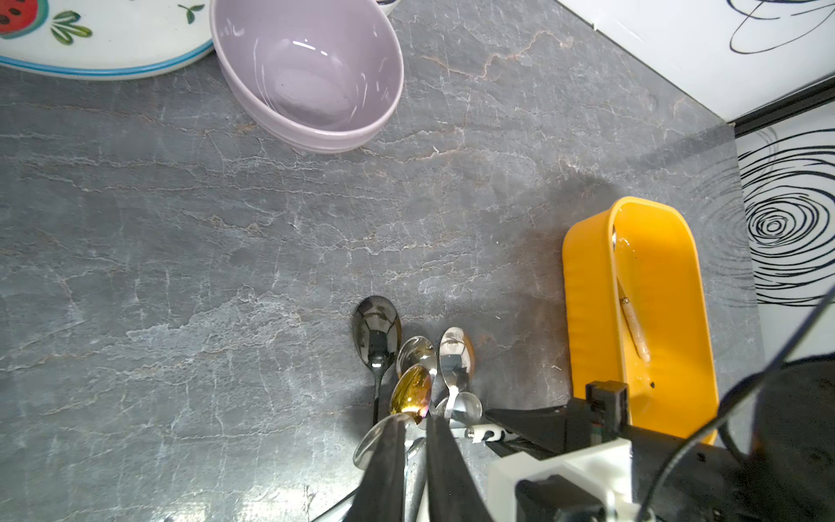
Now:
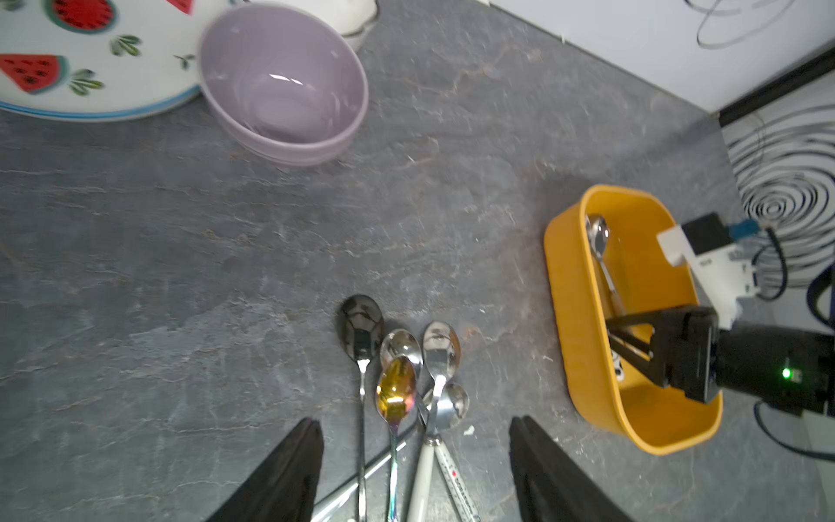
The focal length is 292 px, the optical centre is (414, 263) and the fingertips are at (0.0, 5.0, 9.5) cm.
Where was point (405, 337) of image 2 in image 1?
[425, 347]
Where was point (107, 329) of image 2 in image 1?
[101, 324]
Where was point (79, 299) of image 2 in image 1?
[67, 290]
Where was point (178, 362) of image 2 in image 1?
[181, 363]
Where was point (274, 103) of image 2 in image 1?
[294, 75]
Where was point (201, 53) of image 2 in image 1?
[215, 2]
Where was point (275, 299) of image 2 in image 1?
[288, 298]
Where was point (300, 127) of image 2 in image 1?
[322, 108]
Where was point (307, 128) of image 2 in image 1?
[330, 110]
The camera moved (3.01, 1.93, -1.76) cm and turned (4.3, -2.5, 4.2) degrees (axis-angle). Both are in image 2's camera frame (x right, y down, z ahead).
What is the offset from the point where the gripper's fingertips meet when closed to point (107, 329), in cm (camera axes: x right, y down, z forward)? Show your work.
In image 1: (101, 324)
Lens distortion: small
With the camera's turn undone = (101, 324) rotated by (-4.3, 2.5, -4.2) degrees = (127, 366)
Shift in y = 366 - 329 = 37 px
Pixels from centre = 366 - 263 = 103 px
Depth = (focal length · move down - pixels from centre · move ahead) / shift = (292 · 1.93 - 103 · (-1.76)) / 37 = (563.56 - (-181.28)) / 37 = 744.84 / 37 = 20.1 cm
Right of the camera ≈ -21.2 cm
Down from the camera ≈ 4.2 cm
From the fingertips = (right, down, depth) - fingertips = (-21.2, 4.2, 20.1) - (0.0, 5.0, 9.5) = (-21.2, -0.8, 10.6) cm
Is that point where the fingertips would close? no
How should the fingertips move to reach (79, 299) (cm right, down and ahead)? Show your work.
In image 1: (67, 290)
Lens distortion: small
With the camera's turn undone = (67, 290) rotated by (-4.3, 2.5, -4.2) degrees = (96, 335)
Shift in y = 335 - 299 = 36 px
Pixels from centre = 335 - 263 = 72 px
Depth = (focal length · move down - pixels from centre · move ahead) / shift = (292 · 1.93 - 72 · (-1.76)) / 36 = (563.56 - (-126.72)) / 36 = 690.28 / 36 = 19.2 cm
Right of the camera ≈ -22.1 cm
Down from the camera ≈ 2.2 cm
From the fingertips = (right, down, depth) - fingertips = (-22.1, 2.2, 19.2) - (0.0, 5.0, 9.5) = (-22.1, -2.8, 9.7) cm
Is that point where the fingertips would close? no
